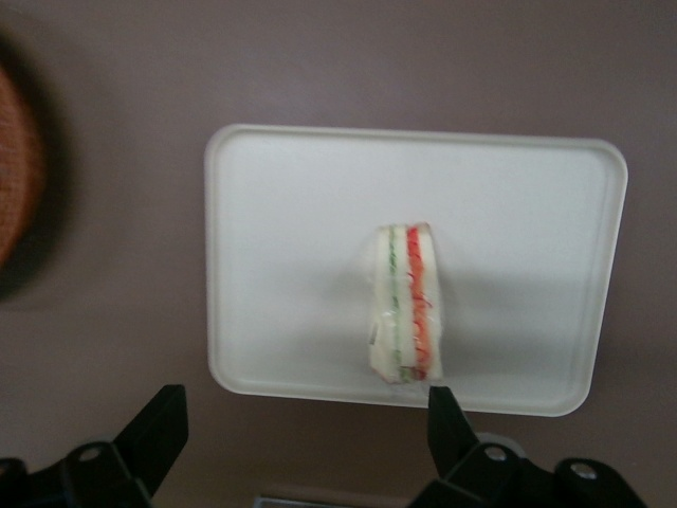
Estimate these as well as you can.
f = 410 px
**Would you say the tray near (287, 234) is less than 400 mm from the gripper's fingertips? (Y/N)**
Y

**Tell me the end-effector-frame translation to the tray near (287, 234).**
38 mm left, then 37 mm up, then 240 mm forward

